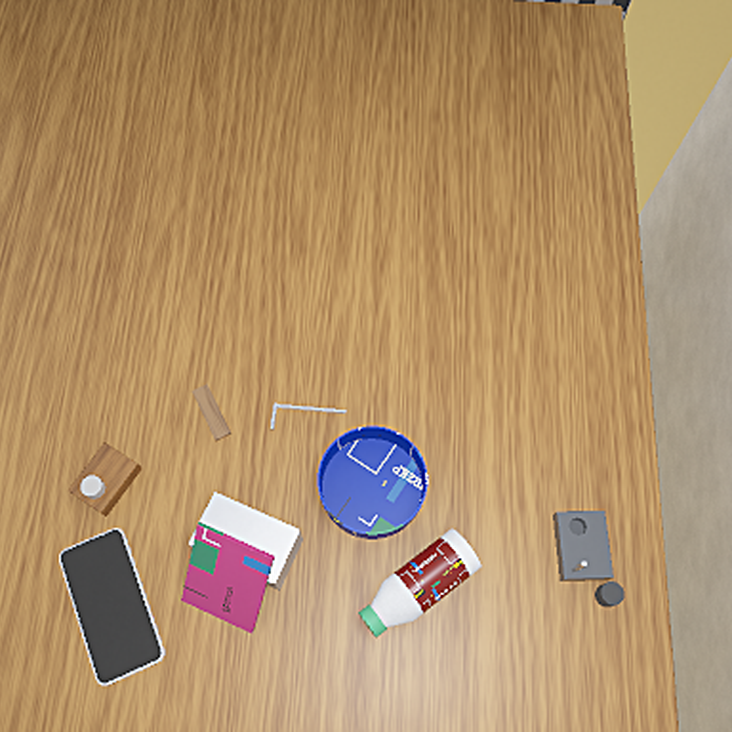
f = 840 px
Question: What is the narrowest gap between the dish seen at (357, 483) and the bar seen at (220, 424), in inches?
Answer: ~4.3 in

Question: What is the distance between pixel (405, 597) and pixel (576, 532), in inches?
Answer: ~7.9 in

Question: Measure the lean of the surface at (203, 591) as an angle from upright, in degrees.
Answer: ~38°

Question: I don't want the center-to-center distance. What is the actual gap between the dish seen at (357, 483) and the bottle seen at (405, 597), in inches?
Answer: ~1.2 in

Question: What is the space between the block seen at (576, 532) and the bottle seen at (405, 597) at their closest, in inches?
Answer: ~3.3 in

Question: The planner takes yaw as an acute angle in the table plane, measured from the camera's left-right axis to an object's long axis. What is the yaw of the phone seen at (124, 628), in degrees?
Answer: ~66°

